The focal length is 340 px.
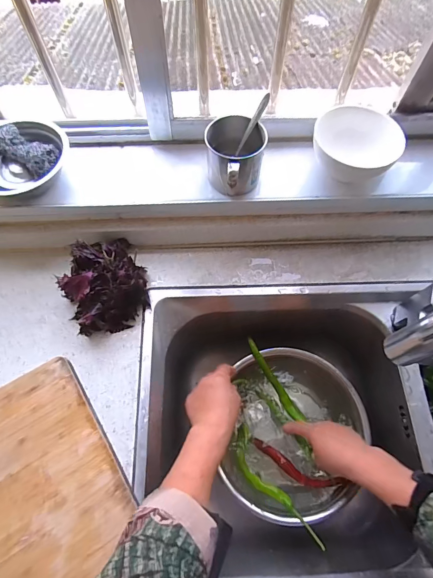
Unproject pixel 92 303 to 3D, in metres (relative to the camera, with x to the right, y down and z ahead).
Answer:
(-0.173, 0.020, 0.478)

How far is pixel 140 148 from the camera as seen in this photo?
1.795 feet

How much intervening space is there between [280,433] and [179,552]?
30.8 centimetres

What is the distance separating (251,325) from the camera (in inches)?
25.71

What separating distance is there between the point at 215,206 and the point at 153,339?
21.9 cm

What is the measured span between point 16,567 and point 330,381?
1.601ft

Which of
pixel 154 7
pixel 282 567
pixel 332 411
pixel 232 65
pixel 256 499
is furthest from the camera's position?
pixel 232 65

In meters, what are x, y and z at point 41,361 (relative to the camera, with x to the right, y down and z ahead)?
(-0.250, 0.103, 0.488)

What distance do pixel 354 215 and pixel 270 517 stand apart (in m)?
0.473

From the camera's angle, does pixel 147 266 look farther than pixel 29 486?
Yes

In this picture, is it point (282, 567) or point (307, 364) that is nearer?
point (282, 567)

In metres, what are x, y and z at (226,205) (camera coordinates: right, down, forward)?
(0.015, -0.125, 0.513)

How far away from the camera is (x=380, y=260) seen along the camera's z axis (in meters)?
0.559

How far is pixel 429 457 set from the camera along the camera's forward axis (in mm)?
468

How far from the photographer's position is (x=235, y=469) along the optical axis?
0.544 meters

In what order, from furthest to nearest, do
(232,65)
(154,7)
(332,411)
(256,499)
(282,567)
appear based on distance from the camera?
(232,65), (332,411), (256,499), (282,567), (154,7)

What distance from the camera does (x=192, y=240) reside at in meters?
0.556

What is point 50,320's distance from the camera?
515mm

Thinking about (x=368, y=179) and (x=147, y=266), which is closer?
(x=368, y=179)

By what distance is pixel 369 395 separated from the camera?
1.953 feet

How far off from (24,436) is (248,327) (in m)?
0.392

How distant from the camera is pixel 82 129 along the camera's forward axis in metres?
0.518

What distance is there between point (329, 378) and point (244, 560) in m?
0.294
